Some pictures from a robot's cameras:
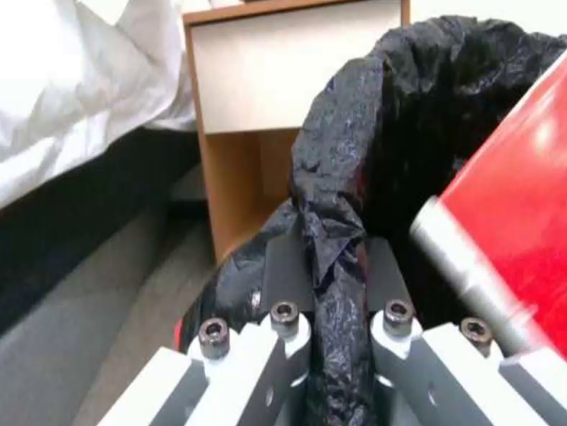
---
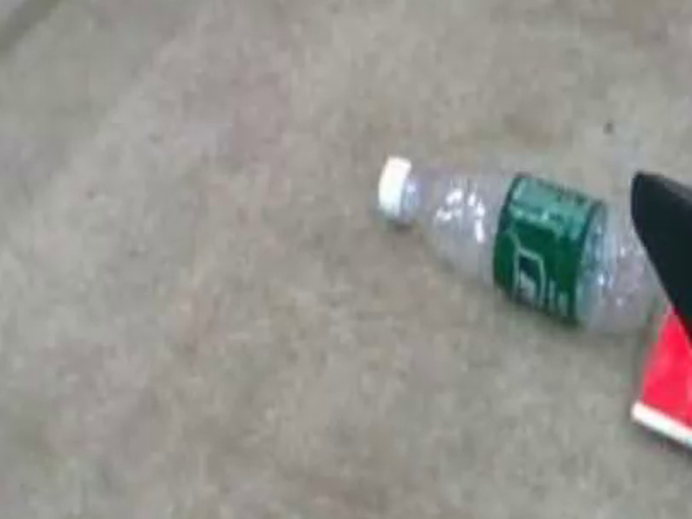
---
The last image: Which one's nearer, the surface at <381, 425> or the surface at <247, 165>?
surface at <381, 425>
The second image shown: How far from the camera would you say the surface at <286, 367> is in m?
0.557
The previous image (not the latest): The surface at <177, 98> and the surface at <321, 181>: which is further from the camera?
surface at <177, 98>
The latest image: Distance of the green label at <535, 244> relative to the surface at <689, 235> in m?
0.419
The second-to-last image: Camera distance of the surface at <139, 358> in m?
0.654
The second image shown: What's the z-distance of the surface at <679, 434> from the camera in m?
0.502
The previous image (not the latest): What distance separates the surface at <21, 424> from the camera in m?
0.449
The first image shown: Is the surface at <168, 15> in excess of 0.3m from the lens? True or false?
True
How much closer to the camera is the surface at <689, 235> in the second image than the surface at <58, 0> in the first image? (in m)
0.286
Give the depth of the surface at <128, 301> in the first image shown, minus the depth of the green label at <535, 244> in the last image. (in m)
0.231
